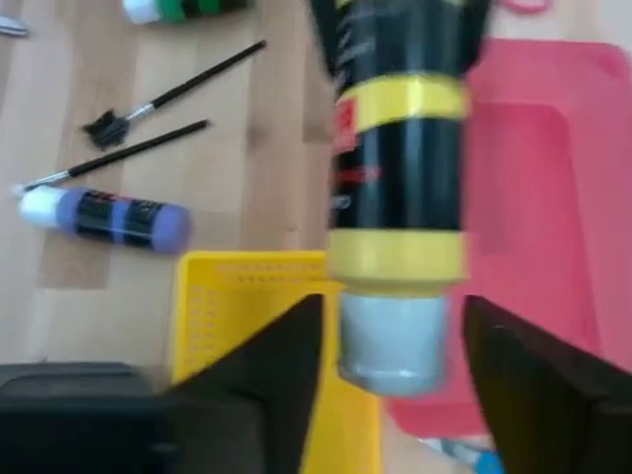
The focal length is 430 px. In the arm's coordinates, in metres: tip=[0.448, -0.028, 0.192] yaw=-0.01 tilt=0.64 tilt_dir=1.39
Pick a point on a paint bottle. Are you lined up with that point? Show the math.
Paint bottle: at (95, 215)
Where the gripper would land if lowered straight down: (396, 311)
Gap right in the image ≈ -0.160 m
Gap up in the image ≈ 0.075 m
Image right, in the arm's axes = (cos(yaw), sin(yaw)) = (cos(-0.01), sin(-0.01)) = (1.000, -0.010)
Image up, in the arm's axes = (-sin(yaw), cos(yaw)) = (0.010, 1.000)
Move = gap right × image right + gap up × image up = -0.160 × (1.000, -0.010) + 0.075 × (0.010, 1.000) = (-0.159, 0.077) m
Target = tip + move = (0.448, -0.028) + (-0.159, 0.077) = (0.289, 0.049) m
Length of the move = √((-0.159)² + 0.077²) = 0.177 m
Lined up (within 0.02 m)? 0.177 ≥ 0.02, so no
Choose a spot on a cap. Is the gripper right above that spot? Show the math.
Cap: at (394, 328)
Where the gripper would land if lowered straight down: (396, 311)
Gap right in the image ≈ -0.005 m
Gap up in the image ≈ -0.006 m
Image right, in the arm's axes = (cos(yaw), sin(yaw)) = (cos(-0.01), sin(-0.01)) = (1.000, -0.010)
Image up, in the arm's axes = (-sin(yaw), cos(yaw)) = (0.010, 1.000)
Move = gap right × image right + gap up × image up = -0.005 × (1.000, -0.010) + (-0.006) × (0.010, 1.000) = (-0.005, -0.006) m
Target = tip + move = (0.448, -0.028) + (-0.005, -0.006) = (0.443, -0.034) m
Length of the move = √((-0.005)² + (-0.006)²) = 0.008 m
Lined up (within 0.02 m)? 0.008 < 0.02, so yes
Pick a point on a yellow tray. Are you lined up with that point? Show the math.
Yellow tray: at (241, 287)
Where the gripper would land if lowered straight down: (396, 311)
Gap right in the image ≈ -0.067 m
Gap up in the image ≈ 0.034 m
Image right, in the arm's axes = (cos(yaw), sin(yaw)) = (cos(-0.01), sin(-0.01)) = (1.000, -0.010)
Image up, in the arm's axes = (-sin(yaw), cos(yaw)) = (0.010, 1.000)
Move = gap right × image right + gap up × image up = -0.067 × (1.000, -0.010) + 0.034 × (0.010, 1.000) = (-0.067, 0.035) m
Target = tip + move = (0.448, -0.028) + (-0.067, 0.035) = (0.381, 0.007) m
Length of the move = √((-0.067)² + 0.035²) = 0.076 m
Lined up (within 0.02 m)? 0.076 ≥ 0.02, so no
